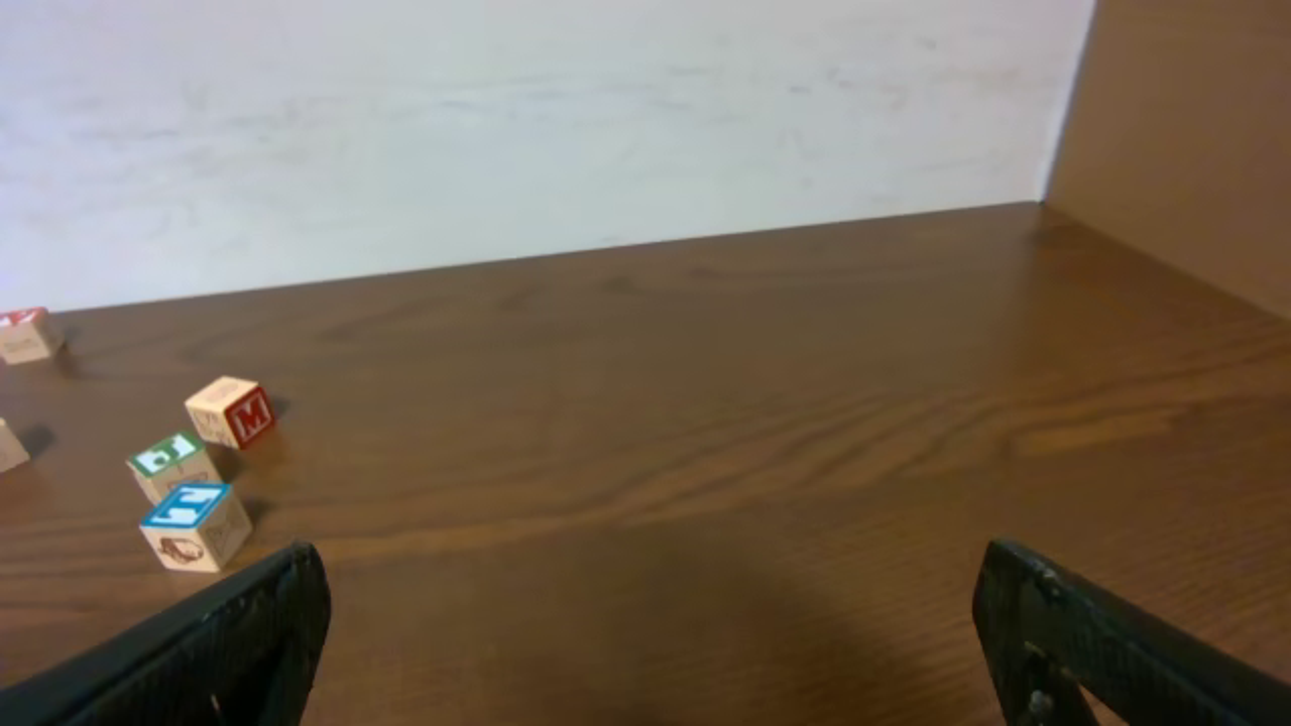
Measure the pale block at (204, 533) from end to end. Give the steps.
Real size: about 4.2 cm
Endpoints: (167, 496), (228, 557)
Size in the image = sqrt((228 - 167)^2 + (557 - 496)^2) = 86 px
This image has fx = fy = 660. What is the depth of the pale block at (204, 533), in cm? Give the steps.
Distance from the camera = focal length * real size / size in the image = 660 * 4.2 / 86 = 32.2 cm
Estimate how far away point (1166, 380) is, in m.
0.41
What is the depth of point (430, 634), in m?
0.28
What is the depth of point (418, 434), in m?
0.40
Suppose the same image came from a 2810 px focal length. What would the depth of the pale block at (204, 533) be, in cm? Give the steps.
Distance from the camera = focal length * real size / size in the image = 2810 * 4.2 / 86 = 137.2 cm
